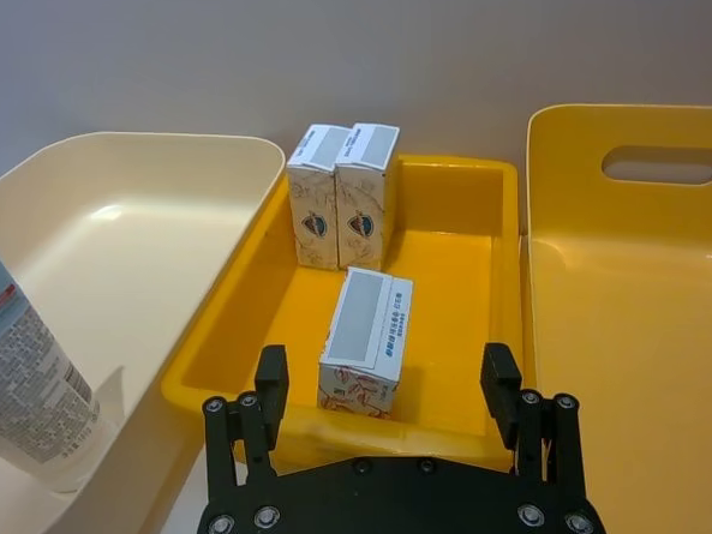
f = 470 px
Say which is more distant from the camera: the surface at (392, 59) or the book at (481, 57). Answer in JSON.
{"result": null}
Where in the image can you see a carton? Answer in JSON.
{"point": [366, 331]}
What's the camera depth reading for the surface at (542, 505) (centimeters)? Answer in JSON.
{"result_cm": 11.3}
